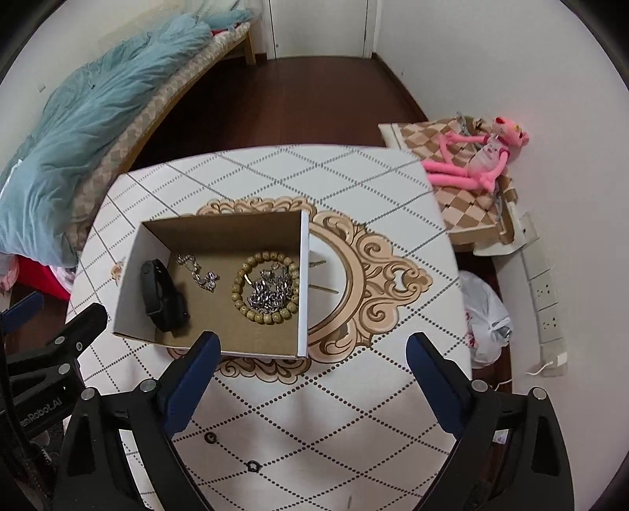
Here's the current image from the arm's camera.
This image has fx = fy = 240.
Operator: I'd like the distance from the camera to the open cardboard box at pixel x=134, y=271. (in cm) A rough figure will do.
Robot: Estimated at 19 centimeters.
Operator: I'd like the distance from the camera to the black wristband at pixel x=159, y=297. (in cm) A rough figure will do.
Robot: Estimated at 19 centimeters.
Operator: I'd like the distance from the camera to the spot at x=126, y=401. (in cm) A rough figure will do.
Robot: Estimated at 5 centimeters.
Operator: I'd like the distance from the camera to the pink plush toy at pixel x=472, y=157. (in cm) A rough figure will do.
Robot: Estimated at 57 centimeters.
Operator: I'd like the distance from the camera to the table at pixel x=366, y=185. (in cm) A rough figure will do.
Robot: Estimated at 30 centimeters.
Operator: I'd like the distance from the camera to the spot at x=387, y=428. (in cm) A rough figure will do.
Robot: Estimated at 19 centimeters.
